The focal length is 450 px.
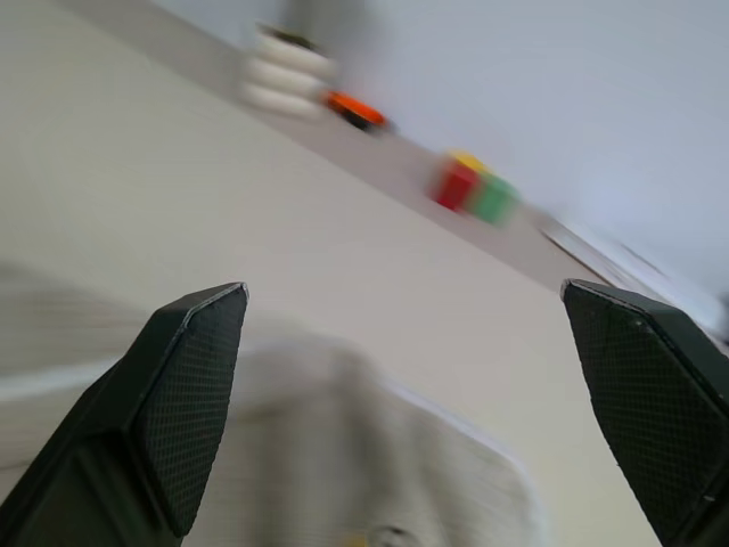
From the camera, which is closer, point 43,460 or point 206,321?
point 43,460

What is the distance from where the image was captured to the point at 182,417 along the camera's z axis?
69 millimetres

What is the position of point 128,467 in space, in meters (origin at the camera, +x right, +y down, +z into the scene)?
(-0.030, 0.025, 0.059)

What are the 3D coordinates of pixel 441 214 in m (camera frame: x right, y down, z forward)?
(0.086, -0.063, 0.483)

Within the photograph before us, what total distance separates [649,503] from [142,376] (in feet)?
0.26

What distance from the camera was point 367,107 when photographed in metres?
0.64

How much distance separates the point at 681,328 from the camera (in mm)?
69

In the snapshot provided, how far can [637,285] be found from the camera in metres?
0.47

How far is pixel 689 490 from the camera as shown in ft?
0.20

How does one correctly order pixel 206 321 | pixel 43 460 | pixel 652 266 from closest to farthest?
pixel 43 460 → pixel 206 321 → pixel 652 266

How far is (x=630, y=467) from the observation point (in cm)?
7.6

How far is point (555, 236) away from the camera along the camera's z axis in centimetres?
52.1

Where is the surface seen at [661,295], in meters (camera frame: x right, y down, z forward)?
(0.304, 0.022, 0.454)

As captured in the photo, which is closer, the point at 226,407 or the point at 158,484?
the point at 158,484

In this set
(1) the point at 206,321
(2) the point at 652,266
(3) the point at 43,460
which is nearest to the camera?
(3) the point at 43,460

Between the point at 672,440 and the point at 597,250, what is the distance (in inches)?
19.00

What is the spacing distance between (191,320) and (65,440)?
2.5cm

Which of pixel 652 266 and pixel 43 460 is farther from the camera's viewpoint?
pixel 652 266

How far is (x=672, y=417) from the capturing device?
6.6 centimetres

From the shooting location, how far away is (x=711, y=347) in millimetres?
66

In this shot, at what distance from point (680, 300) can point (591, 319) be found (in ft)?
1.49
